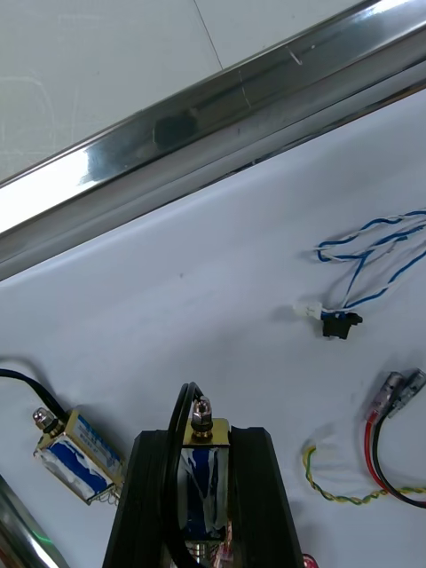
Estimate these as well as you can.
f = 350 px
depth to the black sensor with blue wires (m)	0.13
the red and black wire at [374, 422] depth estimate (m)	0.14
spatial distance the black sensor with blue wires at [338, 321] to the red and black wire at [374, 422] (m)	0.05
